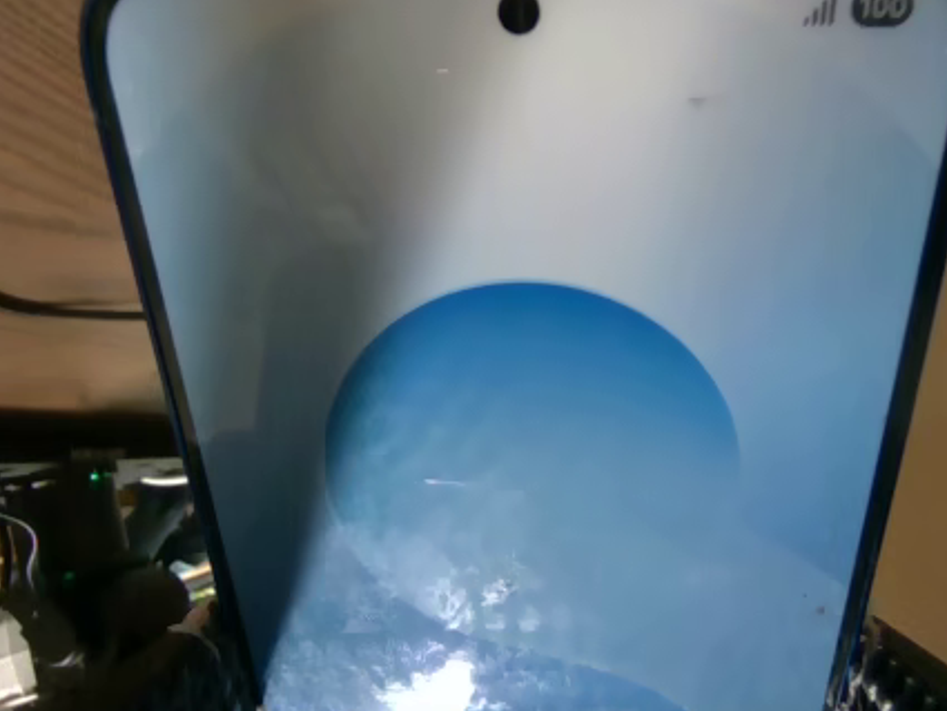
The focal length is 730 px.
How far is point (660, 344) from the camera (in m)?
0.071
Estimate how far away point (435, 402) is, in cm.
7.5
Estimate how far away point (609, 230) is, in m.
0.067
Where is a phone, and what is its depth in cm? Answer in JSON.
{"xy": [542, 223], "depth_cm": 6.7}
